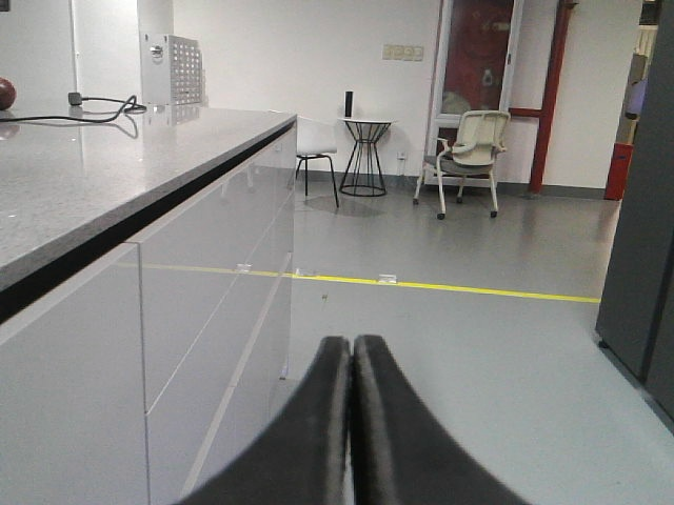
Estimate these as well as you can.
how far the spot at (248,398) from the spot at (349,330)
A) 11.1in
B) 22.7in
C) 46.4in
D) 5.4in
C
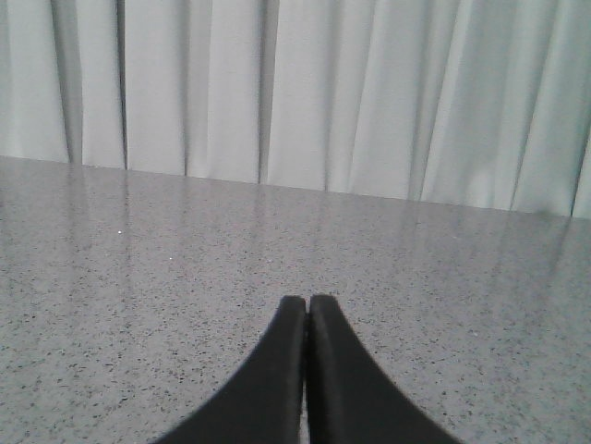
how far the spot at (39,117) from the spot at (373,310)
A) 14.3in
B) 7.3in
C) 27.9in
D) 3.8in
C
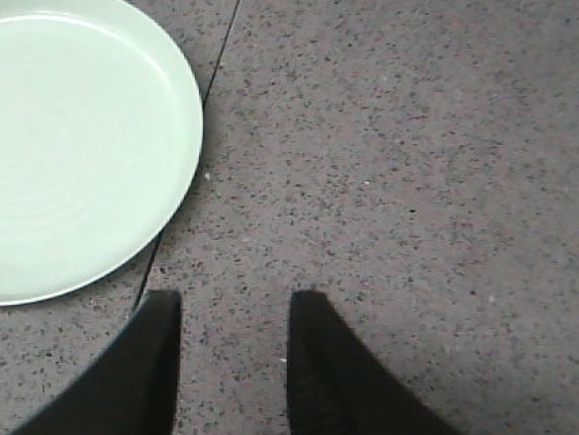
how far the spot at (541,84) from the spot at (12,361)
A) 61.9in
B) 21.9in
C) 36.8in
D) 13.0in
D
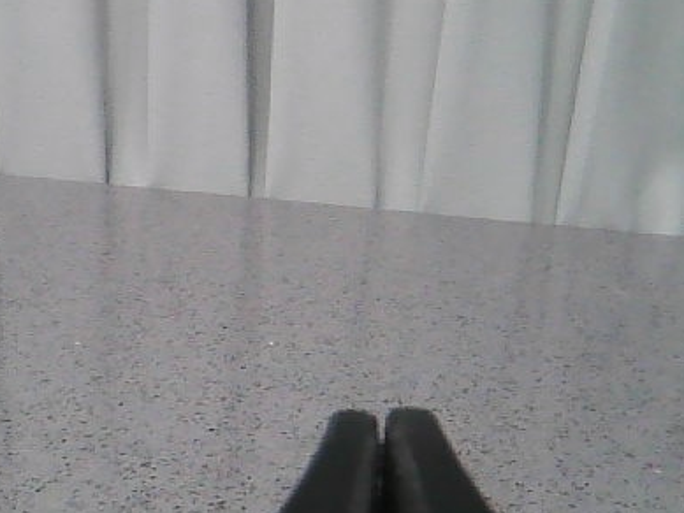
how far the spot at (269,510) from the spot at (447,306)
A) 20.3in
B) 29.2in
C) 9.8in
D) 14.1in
C
